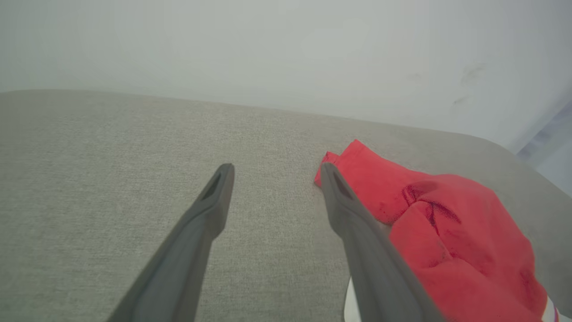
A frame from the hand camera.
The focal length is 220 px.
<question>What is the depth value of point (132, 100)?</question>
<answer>36.3 centimetres</answer>
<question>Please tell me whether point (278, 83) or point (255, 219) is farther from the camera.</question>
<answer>point (278, 83)</answer>
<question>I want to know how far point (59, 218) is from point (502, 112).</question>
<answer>115.0 centimetres</answer>
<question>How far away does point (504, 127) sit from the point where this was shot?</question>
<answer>79.2 centimetres</answer>
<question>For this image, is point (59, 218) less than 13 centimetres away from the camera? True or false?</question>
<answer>false</answer>
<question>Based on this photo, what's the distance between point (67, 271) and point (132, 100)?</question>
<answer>29.3 centimetres</answer>
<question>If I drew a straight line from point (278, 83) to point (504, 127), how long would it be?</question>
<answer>89.2 centimetres</answer>
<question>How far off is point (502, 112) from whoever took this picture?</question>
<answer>74.1 centimetres</answer>
